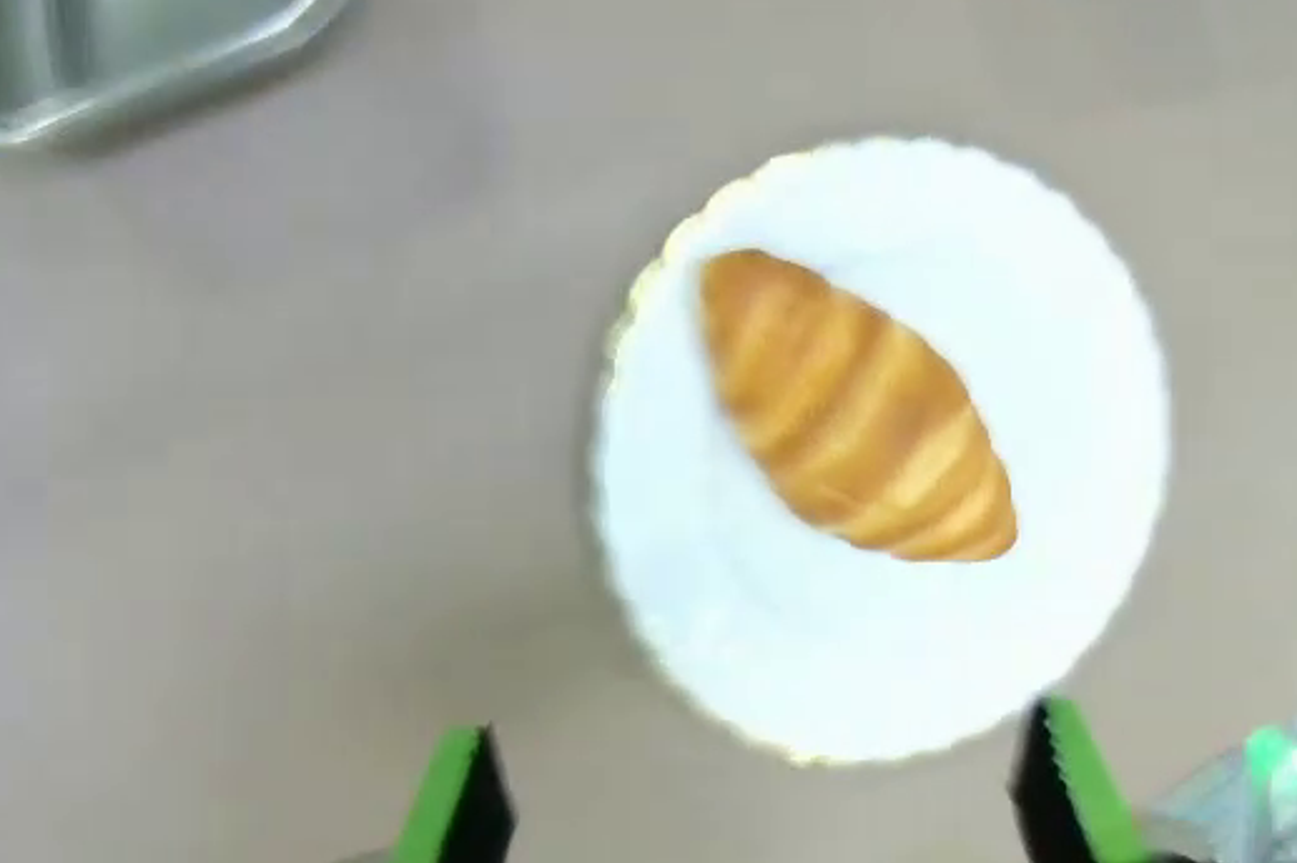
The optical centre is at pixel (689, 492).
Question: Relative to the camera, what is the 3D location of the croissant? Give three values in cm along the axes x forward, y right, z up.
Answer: (26.7, 5.0, 2.1)

